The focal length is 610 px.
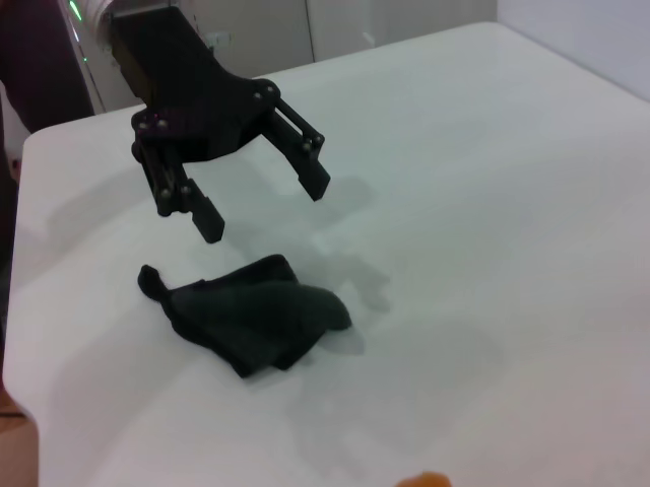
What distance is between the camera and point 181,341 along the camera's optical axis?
0.411 metres

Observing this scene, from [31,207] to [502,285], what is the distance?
16.17 inches

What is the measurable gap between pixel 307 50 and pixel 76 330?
184.8 centimetres

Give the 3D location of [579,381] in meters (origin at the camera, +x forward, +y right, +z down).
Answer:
(0.358, 0.143, 0.079)

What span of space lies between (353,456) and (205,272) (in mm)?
193

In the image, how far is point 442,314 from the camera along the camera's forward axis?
0.409 metres

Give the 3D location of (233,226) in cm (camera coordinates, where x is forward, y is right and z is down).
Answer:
(50.6, -8.1, -1.5)

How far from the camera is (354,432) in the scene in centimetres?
34.5

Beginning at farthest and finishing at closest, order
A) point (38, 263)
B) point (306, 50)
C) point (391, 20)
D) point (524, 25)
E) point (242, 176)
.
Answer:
point (306, 50), point (391, 20), point (524, 25), point (242, 176), point (38, 263)

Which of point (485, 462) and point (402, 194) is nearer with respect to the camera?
point (485, 462)

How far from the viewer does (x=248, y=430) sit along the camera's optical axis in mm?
352

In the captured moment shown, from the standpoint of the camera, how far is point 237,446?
34.5 cm

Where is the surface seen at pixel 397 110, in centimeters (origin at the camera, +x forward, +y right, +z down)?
(63.4, 6.8, -14.0)

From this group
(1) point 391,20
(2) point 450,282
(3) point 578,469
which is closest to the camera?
(3) point 578,469

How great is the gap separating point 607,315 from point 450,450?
14.6 centimetres

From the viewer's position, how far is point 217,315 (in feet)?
1.302

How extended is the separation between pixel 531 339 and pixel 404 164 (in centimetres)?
22.2

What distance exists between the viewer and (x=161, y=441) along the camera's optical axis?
0.352 metres

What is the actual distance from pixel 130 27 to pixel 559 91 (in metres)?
0.458

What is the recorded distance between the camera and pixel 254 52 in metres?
2.072

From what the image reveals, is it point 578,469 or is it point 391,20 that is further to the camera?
point 391,20

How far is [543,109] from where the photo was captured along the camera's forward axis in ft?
1.988

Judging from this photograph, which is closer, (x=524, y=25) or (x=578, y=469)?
(x=578, y=469)
